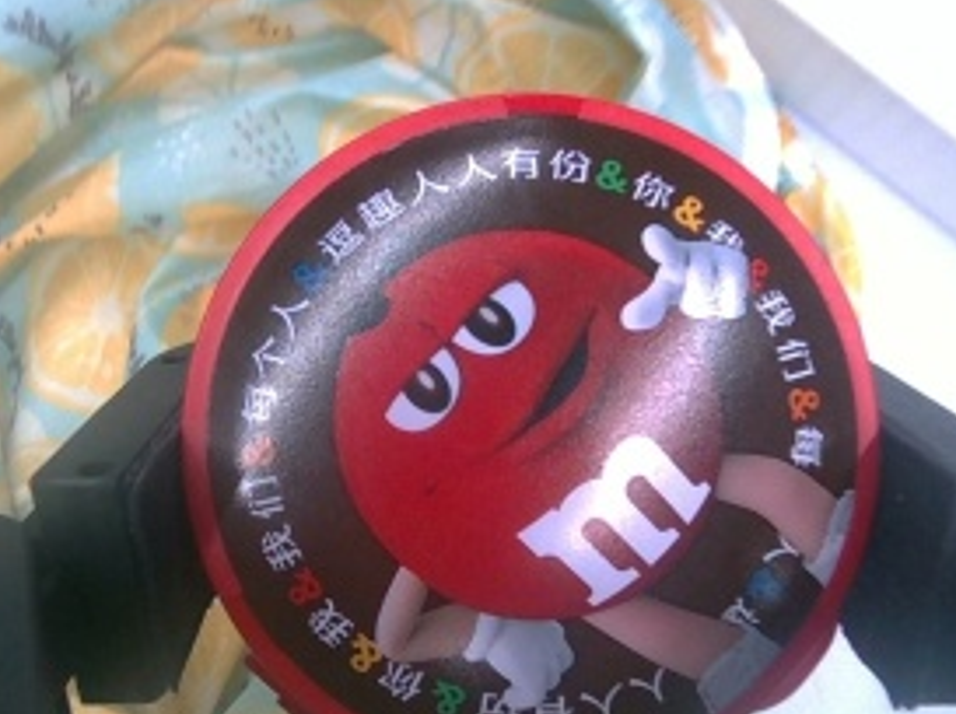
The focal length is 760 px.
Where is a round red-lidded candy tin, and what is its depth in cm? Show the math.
Location: (530, 425)
Edge pixels: (187, 441), (873, 441)
Size in the image = 873 − 187 = 686 px
True size ≈ 7.3 cm
Distance = focal length × true size ÷ size in the image = 760 × 7.3 ÷ 686 = 8.1 cm
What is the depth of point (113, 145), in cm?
19.8
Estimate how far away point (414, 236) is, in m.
0.078
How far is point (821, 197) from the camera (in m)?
0.184
